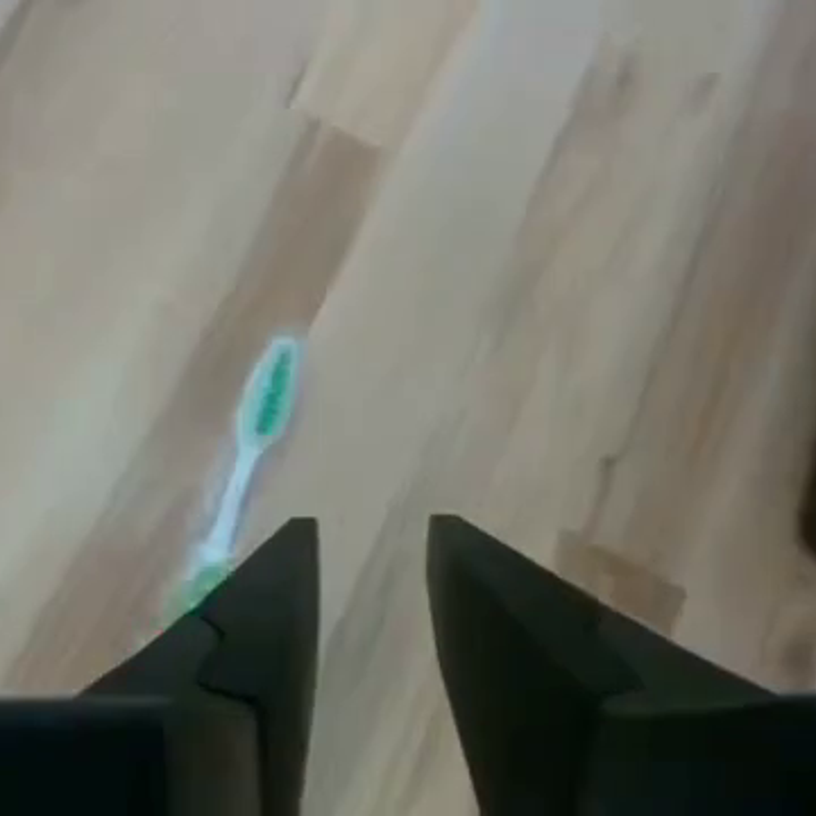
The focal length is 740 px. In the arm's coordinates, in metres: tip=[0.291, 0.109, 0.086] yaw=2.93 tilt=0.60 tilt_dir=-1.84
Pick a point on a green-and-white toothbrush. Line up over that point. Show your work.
Green-and-white toothbrush: pixel (243, 465)
Where the gripper would land: (338, 569)
Error right in the image ≈ -0.027 m
Error up in the image ≈ 0.029 m
Image right, in the arm's axes = (cos(yaw), sin(yaw)) = (cos(2.93), sin(2.93)) = (-0.978, 0.210)
Image up, in the arm's axes = (-sin(yaw), cos(yaw)) = (-0.210, -0.978)
Move = error right × image right + error up × image up = -0.027 × (-0.978, 0.210) + 0.029 × (-0.210, -0.978) = (0.020, -0.034) m
Target = tip + move = (0.291, 0.109) + (0.020, -0.034) = (0.311, 0.075) m
Distance to move = √(0.020² + (-0.034)²) = 0.039 m
Lined up before moving (within 0.02 m)? 0.039 ≥ 0.02, so no
